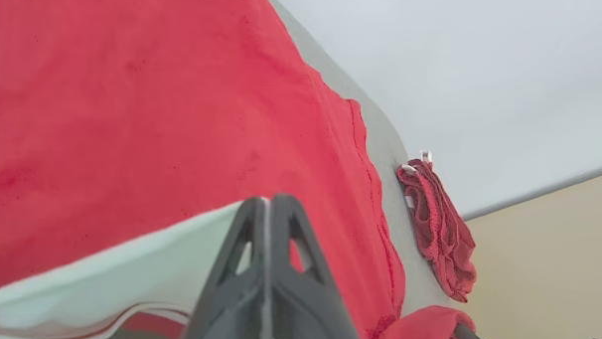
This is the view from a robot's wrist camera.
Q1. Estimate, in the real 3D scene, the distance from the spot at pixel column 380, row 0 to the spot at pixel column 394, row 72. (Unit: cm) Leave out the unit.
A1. 17

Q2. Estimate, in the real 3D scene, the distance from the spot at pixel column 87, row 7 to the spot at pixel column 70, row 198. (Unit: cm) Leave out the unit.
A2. 12

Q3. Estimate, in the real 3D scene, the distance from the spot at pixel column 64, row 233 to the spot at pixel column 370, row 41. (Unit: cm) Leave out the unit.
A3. 72

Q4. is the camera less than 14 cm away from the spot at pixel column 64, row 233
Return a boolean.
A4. False

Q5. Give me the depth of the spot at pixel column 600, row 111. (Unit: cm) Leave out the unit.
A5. 112

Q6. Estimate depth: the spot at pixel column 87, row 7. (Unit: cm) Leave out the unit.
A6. 26

